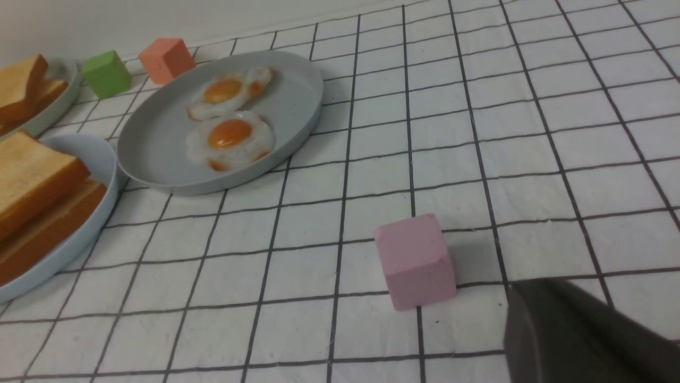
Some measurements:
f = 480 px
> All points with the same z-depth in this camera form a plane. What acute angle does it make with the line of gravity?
43 degrees
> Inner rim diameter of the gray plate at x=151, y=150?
178 mm
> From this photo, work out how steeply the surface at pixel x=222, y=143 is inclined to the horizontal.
7 degrees
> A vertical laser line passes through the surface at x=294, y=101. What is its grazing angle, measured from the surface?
86 degrees
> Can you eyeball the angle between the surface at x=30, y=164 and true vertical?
87 degrees
